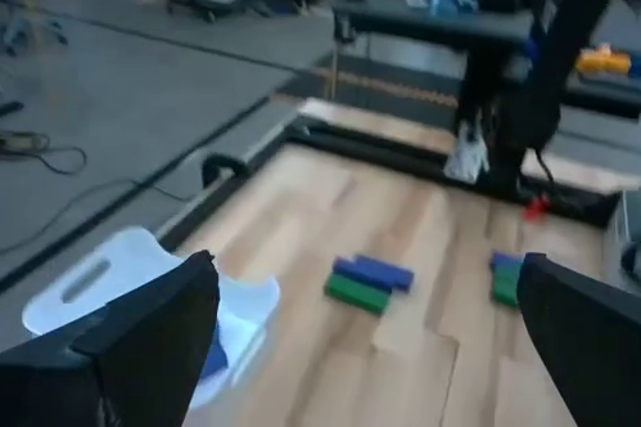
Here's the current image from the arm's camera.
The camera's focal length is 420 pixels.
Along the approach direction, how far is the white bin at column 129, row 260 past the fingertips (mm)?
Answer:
301 mm.
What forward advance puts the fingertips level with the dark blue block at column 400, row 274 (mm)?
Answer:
342 mm.
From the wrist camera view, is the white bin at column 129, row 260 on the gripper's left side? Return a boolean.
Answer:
True
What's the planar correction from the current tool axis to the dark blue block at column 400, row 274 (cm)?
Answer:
6.8 cm to the right, 19.9 cm down.
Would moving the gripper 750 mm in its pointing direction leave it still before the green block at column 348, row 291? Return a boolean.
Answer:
False
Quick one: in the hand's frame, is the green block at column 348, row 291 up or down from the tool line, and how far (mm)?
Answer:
207 mm down.
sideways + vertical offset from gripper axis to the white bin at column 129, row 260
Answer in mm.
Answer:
232 mm to the left, 159 mm down.
